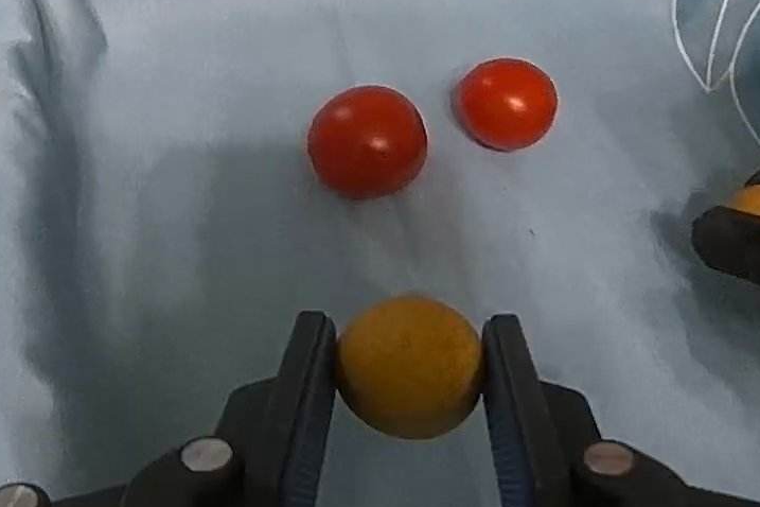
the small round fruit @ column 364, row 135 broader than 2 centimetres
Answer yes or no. yes
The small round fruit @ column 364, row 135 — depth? About 16.9 centimetres.
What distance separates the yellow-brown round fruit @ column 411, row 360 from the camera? Approximately 10.5 centimetres.
